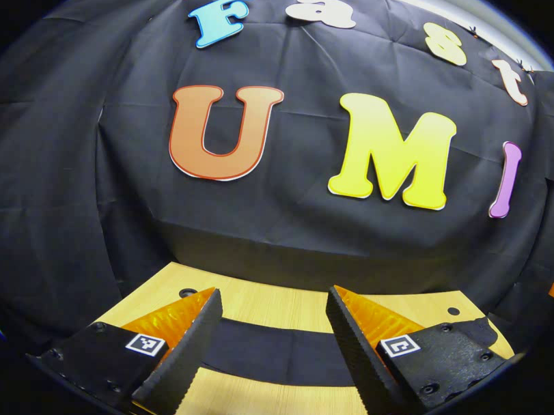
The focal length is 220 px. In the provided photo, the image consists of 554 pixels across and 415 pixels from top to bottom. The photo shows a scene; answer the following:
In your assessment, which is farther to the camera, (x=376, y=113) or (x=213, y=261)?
(x=213, y=261)

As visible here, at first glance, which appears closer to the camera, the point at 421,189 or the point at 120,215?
the point at 421,189

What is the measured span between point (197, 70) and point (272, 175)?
0.440 m

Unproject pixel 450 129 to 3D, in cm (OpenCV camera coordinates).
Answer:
(48.5, -24.6, 43.2)

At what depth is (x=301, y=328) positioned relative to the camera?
459mm

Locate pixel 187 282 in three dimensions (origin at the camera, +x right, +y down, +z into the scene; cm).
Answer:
(-26.8, 25.4, 58.1)

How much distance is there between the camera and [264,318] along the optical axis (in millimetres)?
487

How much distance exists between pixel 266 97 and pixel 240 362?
0.688 meters

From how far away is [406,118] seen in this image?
1.474 ft

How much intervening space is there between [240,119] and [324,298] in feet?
2.045

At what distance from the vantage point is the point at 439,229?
1.650 ft

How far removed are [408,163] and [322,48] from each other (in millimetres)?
427

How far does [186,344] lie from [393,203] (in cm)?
55.3

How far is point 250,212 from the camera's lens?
1.842ft

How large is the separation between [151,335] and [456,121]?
0.761 m

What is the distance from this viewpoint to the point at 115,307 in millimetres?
385

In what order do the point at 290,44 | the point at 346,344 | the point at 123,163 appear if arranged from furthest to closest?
the point at 123,163, the point at 290,44, the point at 346,344

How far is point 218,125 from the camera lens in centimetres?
52.5

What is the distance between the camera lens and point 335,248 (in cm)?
54.8

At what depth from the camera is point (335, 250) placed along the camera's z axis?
54.9 cm

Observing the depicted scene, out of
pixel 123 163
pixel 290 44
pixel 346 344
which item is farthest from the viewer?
pixel 123 163

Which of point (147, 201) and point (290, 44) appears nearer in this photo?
point (290, 44)

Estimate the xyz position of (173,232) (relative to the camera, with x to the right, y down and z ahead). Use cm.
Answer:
(-31.0, 8.6, 59.9)
